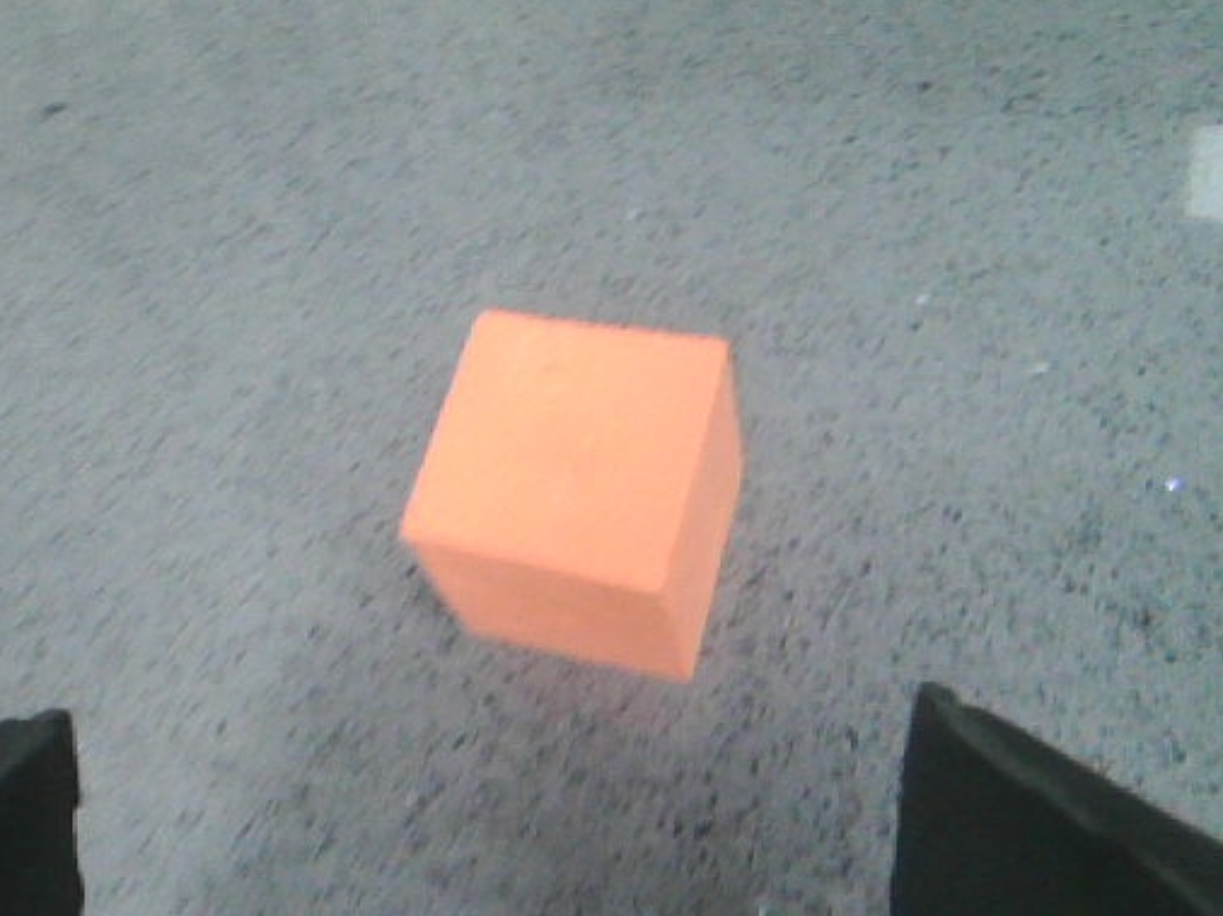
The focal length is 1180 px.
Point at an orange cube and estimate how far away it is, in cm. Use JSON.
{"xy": [566, 518], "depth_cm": 25.2}
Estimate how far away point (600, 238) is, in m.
0.361
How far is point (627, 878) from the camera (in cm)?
27.6
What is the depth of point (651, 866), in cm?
27.6
